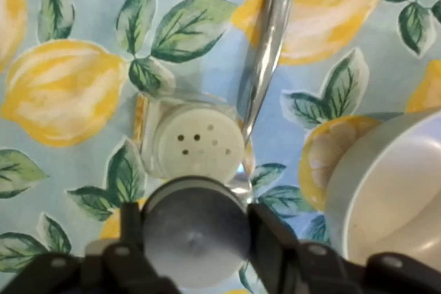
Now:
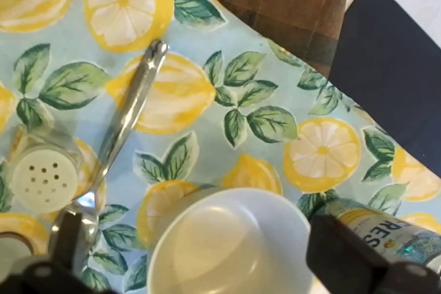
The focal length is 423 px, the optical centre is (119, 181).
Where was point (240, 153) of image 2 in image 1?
[429, 61]
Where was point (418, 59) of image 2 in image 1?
out of view
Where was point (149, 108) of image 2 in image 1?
[292, 31]
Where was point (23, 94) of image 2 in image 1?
[133, 55]
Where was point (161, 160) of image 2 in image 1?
[319, 96]
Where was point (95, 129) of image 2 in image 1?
[227, 77]
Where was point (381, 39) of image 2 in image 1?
out of view
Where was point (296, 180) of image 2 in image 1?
out of view
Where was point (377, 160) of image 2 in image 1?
out of view
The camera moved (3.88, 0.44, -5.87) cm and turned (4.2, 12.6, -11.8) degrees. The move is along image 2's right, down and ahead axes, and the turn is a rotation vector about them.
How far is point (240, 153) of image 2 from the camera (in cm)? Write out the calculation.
Same point in image 1: (429, 61)
Lens distortion: small
With the camera's turn undone = (429, 61) rotated by (-4.2, -12.6, 11.8) degrees = (314, 154)
Shift in x = 314 - 240 = 74 px
Pixels from centre = 314 - 119 = 195 px
Depth = (focal length * move right - pixels from centre * move ahead) / shift = (423 * 3.88 - 195 * (-5.87)) / 74 = (1641.24 - (-1144.65)) / 74 = 2785.89 / 74 = 37.6 cm
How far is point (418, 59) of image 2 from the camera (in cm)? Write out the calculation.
Same point in image 1: out of view, so can't triangulate
Depth by eye ≈ 122.6 cm
